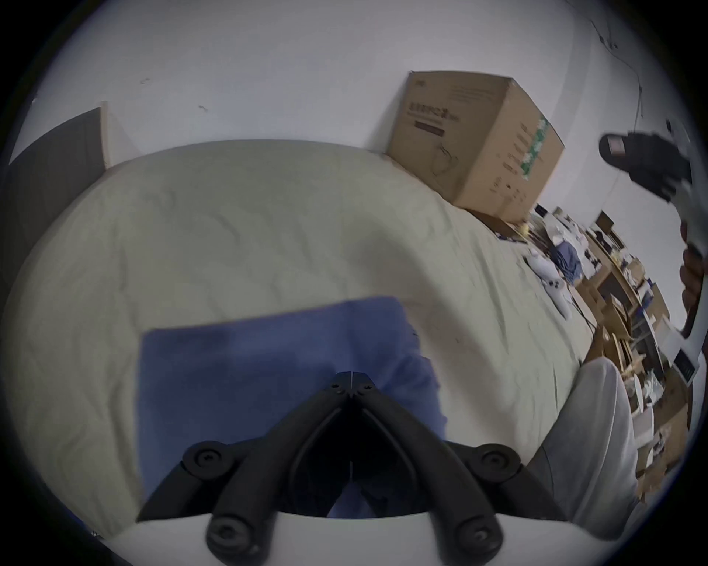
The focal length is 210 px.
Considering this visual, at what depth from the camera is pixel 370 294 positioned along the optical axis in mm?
242

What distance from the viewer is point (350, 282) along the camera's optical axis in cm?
24.7

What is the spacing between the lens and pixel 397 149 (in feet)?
2.880

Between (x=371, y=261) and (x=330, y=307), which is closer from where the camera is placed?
(x=330, y=307)

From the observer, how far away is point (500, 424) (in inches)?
6.21

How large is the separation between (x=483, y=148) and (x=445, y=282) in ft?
1.660

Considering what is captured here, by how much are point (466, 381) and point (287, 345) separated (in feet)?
0.611

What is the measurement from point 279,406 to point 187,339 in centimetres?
10.0

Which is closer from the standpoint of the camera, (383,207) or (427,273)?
(427,273)

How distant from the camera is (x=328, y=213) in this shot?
0.348 metres

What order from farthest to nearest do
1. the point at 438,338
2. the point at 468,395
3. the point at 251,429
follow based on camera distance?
1. the point at 438,338
2. the point at 468,395
3. the point at 251,429

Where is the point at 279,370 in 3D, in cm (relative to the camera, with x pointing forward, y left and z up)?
(14.9, 5.9, -6.8)

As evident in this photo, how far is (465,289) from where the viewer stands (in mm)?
299

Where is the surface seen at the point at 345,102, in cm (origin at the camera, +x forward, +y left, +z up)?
(73.5, 4.2, 84.7)

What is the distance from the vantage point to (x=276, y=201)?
34.1 centimetres

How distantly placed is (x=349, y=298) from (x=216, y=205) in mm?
287

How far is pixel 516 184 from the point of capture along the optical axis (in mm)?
591

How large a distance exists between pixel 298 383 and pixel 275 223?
0.776 ft

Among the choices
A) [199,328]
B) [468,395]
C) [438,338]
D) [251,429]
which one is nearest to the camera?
[251,429]

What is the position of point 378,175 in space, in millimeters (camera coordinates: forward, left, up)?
(605, -77, 343)

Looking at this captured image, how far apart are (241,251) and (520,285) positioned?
20.75 inches

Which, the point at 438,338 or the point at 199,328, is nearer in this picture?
the point at 199,328

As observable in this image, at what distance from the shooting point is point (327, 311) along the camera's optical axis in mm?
200
